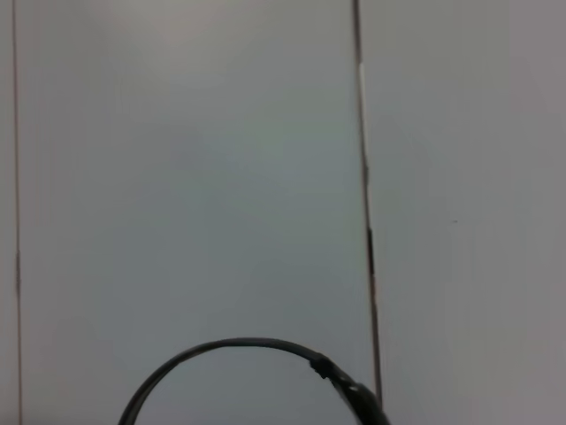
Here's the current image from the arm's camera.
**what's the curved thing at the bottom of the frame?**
a dark cable-like loop

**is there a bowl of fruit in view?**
No, there's no bowl of fruit in view.

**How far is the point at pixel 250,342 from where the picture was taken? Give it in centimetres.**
51.7 centimeters

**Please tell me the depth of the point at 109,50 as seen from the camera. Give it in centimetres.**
57.5 centimeters

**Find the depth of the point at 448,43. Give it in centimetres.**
48.1 centimeters

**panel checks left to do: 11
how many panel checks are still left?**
There are 11 panel checks left.

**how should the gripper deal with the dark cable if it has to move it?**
Grip it gently and avoid kinking or yanking it.

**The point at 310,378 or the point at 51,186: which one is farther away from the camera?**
the point at 51,186

